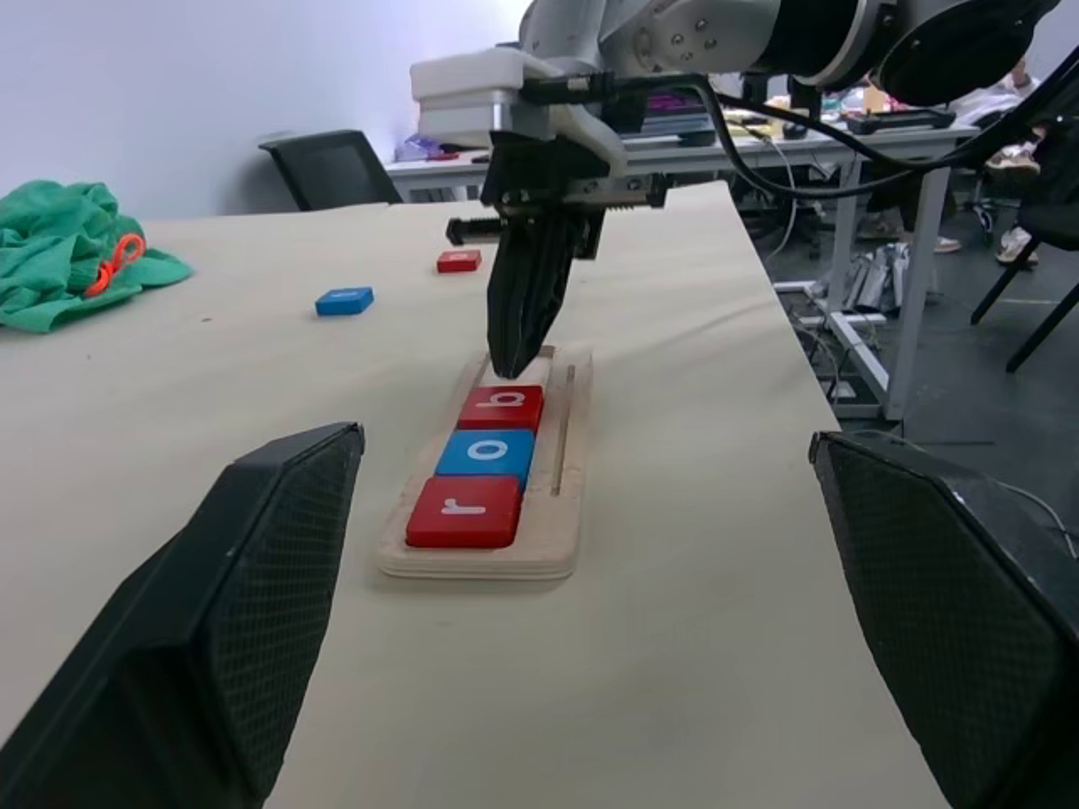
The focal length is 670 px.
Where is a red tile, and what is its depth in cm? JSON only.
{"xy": [457, 262], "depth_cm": 48.7}
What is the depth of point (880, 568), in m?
0.082
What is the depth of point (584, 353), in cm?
28.9
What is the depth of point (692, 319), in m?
0.340
